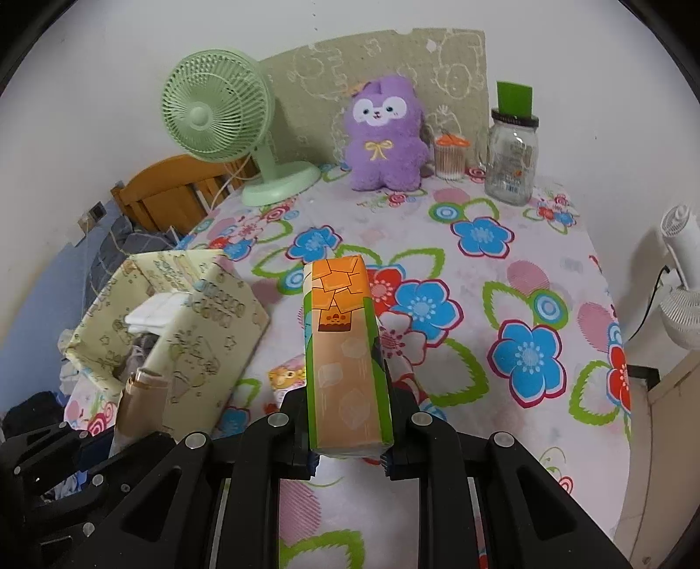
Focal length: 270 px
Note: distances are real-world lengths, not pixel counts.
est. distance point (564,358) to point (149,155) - 119.3cm
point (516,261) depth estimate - 26.4cm
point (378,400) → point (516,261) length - 27.4cm
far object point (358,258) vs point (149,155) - Point (149,155)
